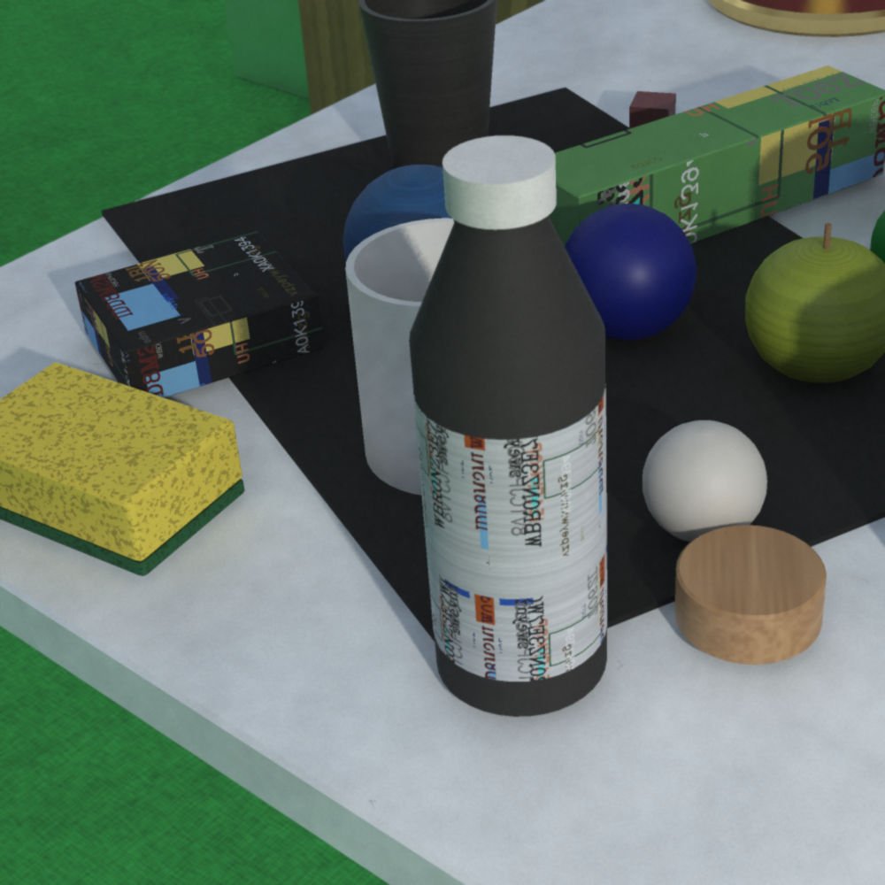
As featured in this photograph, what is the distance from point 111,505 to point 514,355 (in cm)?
19.3

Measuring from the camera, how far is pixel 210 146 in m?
2.815

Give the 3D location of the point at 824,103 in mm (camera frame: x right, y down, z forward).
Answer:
(180, -160, 775)

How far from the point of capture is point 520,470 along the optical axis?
45.9cm

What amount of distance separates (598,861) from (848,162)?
436 mm

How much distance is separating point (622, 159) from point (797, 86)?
11.5 cm

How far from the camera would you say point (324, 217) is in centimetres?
80.6

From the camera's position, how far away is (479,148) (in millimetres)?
442

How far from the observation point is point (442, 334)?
44.9 cm

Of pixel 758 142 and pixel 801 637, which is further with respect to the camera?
pixel 758 142

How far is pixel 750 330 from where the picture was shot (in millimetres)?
650

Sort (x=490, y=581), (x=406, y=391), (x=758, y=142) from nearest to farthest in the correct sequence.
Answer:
(x=490, y=581), (x=406, y=391), (x=758, y=142)

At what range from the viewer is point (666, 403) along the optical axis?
653mm

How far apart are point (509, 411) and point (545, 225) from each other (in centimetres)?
5.1

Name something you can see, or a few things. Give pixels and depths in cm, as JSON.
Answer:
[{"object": "box", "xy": [200, 315], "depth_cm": 67.9}, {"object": "cup", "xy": [431, 73], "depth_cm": 78.0}]

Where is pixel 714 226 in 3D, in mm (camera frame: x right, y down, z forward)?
(126, -100, 762)

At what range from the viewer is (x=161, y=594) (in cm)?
57.9

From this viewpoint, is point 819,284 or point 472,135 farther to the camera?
point 472,135
